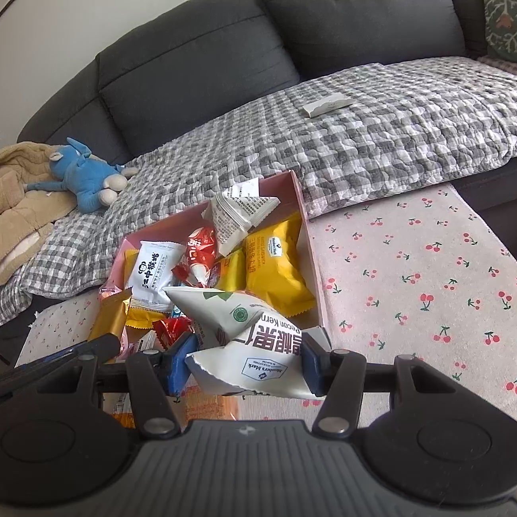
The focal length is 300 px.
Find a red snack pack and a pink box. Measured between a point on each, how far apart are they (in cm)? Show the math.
Red snack pack: at (193, 268), depth ≈ 29.0 cm
Pink box: at (282, 185), depth ≈ 33.1 cm
Difference across the image ≈ 13.4 cm
Depth difference = 33.1 - 29.0 = 4.1 cm
Total distance = sqrt(difference across the image^2 + depth difference^2) = sqrt(13.4^2 + 4.1^2) = 14.0 cm
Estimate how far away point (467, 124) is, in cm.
27.5
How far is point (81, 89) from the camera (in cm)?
78.4
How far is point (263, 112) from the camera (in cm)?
57.1
